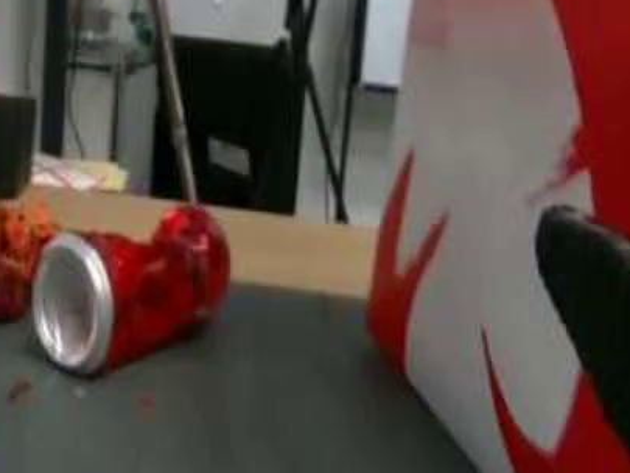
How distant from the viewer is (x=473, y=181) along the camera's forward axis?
35.2cm

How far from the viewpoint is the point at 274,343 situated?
18.86 inches

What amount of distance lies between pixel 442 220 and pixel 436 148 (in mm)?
28

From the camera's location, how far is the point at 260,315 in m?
0.521

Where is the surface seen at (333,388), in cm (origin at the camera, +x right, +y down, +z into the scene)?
(0.8, 6.3, 43.7)

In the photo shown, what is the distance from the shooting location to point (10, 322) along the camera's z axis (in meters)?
0.428

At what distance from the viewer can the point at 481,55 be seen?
0.344 m

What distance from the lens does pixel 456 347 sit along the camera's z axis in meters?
0.368

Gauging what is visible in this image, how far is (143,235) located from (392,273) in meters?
0.286

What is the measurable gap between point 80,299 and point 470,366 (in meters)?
0.188

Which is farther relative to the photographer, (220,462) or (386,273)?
(386,273)

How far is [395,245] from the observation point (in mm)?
445

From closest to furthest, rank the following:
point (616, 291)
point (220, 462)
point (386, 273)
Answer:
point (616, 291) → point (220, 462) → point (386, 273)

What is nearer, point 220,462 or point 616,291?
point 616,291

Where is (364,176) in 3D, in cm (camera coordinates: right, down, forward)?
(16.9, -16.5, 286.6)

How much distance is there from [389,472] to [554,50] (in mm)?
159

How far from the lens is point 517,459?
31.8 cm

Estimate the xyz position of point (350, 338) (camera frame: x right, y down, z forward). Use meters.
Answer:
(0.021, 0.049, 0.508)

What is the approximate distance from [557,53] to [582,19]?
0.051 ft

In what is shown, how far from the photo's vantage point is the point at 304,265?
653 millimetres

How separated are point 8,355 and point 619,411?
345mm

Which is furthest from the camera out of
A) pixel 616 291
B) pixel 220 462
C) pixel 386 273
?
pixel 386 273
